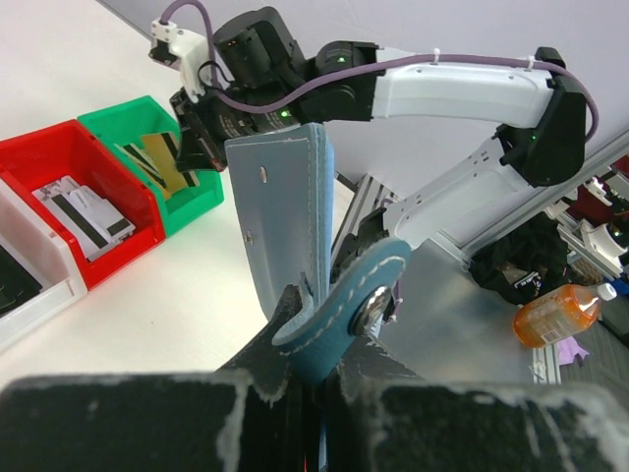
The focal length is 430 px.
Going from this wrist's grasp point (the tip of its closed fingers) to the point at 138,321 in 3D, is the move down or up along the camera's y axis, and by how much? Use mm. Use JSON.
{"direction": "down", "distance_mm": 83}

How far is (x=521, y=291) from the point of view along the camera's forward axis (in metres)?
0.932

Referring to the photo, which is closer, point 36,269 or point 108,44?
point 36,269

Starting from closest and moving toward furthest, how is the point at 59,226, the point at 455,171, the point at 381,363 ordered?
the point at 381,363 → the point at 59,226 → the point at 455,171

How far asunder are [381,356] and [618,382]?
3532 mm

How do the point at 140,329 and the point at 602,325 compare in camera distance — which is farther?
the point at 602,325

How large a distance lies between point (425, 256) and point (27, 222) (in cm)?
70.3

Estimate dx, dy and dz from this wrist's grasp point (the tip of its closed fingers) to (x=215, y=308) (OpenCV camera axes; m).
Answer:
(-0.134, 0.079, 0.427)

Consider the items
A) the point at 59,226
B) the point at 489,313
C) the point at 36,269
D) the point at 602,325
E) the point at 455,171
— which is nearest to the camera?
the point at 59,226

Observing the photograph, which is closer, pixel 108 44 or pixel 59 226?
pixel 59 226

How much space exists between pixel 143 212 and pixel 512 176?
0.456 metres

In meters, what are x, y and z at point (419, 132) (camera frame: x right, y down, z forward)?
(0.210, -0.208, 0.848)

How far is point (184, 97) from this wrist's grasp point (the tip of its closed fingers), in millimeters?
398

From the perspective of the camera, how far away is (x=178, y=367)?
19.97 inches

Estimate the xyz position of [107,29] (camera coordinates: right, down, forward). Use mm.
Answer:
(-375, -373, 771)

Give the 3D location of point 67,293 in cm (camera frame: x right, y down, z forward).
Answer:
(-26.4, 6.1, 45.5)

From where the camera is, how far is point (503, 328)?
90.0cm

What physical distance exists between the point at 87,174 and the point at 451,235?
29.16 inches

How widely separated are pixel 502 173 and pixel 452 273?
0.451 m

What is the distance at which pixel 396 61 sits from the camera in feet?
1.383

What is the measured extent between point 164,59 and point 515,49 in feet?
1.869

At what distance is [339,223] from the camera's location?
0.818 meters

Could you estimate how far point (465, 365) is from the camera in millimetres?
773

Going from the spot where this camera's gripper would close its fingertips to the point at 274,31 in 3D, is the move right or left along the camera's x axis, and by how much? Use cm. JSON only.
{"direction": "left", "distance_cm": 3.8}

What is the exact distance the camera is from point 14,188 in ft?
1.452

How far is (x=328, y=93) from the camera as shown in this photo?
0.426 metres

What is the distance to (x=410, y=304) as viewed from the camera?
2.587 ft
